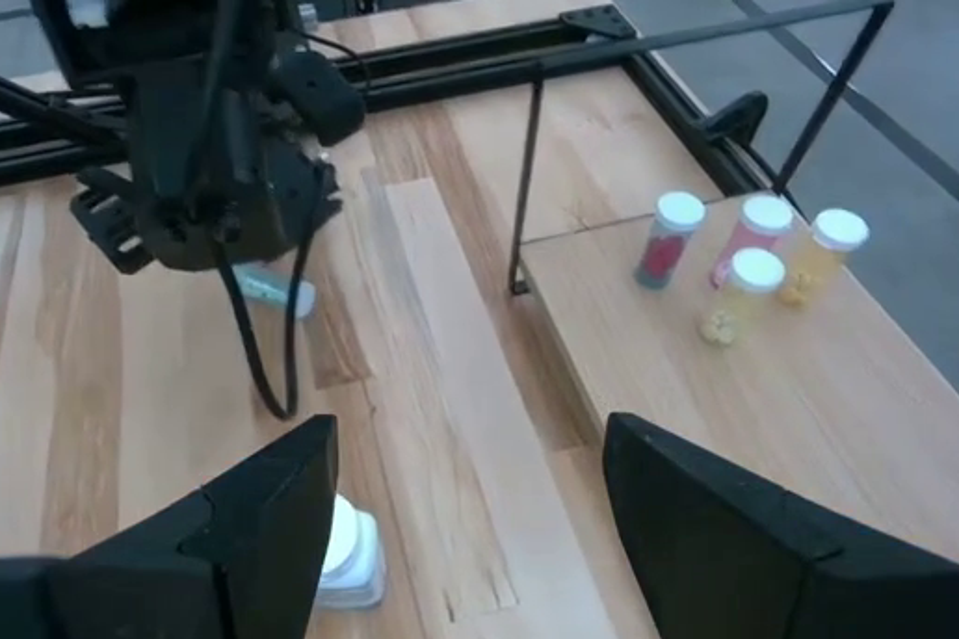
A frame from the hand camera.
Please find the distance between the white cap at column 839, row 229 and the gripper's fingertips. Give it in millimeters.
Around 321 mm to the white cap at column 839, row 229.
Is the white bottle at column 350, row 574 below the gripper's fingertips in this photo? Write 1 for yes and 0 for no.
1.
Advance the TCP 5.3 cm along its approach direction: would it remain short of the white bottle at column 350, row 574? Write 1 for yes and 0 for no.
1
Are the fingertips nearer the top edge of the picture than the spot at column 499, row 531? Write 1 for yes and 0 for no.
1.
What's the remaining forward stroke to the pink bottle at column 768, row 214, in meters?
Roughly 0.246 m ahead of the tips.
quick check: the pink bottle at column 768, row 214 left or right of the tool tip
Right, I think.
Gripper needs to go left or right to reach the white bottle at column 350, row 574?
Left.
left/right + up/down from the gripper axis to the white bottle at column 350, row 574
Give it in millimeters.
Move the gripper 44 mm to the left and 144 mm down.
